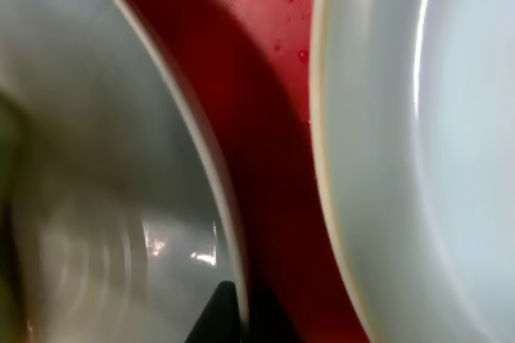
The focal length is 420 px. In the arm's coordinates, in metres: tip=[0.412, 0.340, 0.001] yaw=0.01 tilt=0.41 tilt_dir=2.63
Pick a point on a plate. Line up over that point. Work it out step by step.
Plate: at (486, 16)
Where the gripper would land: (243, 300)
Gap right in the picture ≈ 0.043 m
Gap up in the picture ≈ 0.061 m
Picture right, in the arm's axes = (cos(yaw), sin(yaw)) = (cos(0.01), sin(0.01)) = (1.000, 0.010)
Picture up, in the arm's axes = (-sin(yaw), cos(yaw)) = (-0.010, 1.000)
Move = gap right · picture right + gap up · picture up = 0.043 · (1.000, 0.010) + 0.061 · (-0.010, 1.000) = (0.042, 0.061) m
Goal = tip + move = (0.412, 0.340) + (0.042, 0.061) = (0.454, 0.401) m
Length of the move = √(0.042² + 0.061²) = 0.074 m
Already lined up (within 0.02 m)? 0.074 ≥ 0.02, so no
